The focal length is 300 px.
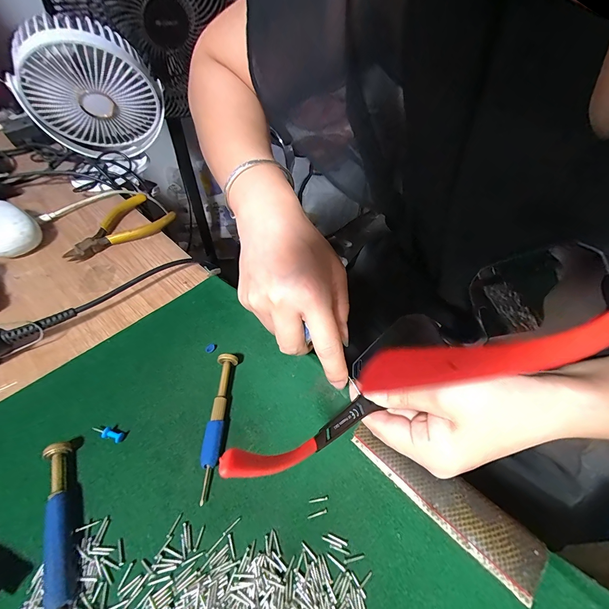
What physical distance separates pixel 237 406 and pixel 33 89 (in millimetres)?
450

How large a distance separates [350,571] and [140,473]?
0.14 m

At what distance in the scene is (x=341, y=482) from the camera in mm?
192

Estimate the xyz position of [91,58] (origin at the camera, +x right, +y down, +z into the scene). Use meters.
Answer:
(-0.239, -0.276, 0.331)

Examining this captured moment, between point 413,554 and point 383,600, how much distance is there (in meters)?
0.03

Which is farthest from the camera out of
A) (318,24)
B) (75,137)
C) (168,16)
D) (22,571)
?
(168,16)

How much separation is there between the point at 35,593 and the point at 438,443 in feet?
0.76

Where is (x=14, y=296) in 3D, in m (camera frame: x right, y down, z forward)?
(-0.282, -0.008, 0.284)

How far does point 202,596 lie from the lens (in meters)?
0.15

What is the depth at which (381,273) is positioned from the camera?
350 millimetres

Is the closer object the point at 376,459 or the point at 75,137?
the point at 376,459

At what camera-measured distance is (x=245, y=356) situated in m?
0.25

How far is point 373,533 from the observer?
0.575ft

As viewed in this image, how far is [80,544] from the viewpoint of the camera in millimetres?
167

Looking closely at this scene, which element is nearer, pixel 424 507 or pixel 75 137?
pixel 424 507

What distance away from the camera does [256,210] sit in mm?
213

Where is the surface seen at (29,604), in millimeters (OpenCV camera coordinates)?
(-143, 156, 152)

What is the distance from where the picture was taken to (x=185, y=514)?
179 mm

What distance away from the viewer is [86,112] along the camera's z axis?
382 millimetres

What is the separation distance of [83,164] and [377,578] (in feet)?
1.89

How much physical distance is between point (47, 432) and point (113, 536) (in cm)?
9.0

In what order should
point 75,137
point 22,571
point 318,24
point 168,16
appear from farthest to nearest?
point 168,16, point 75,137, point 318,24, point 22,571

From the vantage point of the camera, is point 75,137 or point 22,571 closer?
point 22,571
